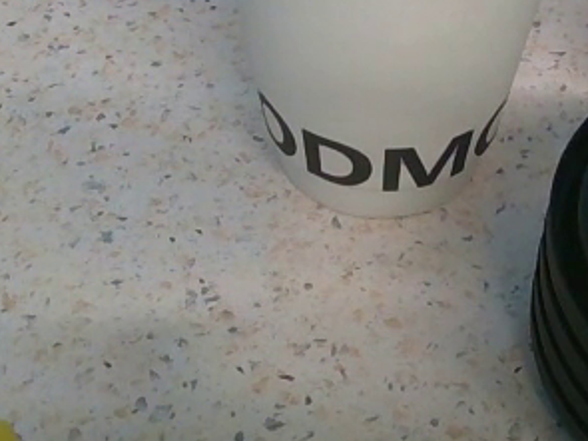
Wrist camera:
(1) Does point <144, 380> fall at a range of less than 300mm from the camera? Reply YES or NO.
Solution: YES
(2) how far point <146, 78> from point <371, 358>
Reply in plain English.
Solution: Going straight from point <146, 78> to point <371, 358> covers 119mm.
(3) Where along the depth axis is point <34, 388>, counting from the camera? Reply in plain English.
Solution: From where the picture was taken, point <34, 388> is about 185mm away.
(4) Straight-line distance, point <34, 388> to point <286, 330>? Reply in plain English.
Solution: Measured in 3D, the distance from point <34, 388> to point <286, 330> is 58mm.
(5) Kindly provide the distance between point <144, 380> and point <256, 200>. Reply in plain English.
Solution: The real-world distance between point <144, 380> and point <256, 200> is approximately 57mm.
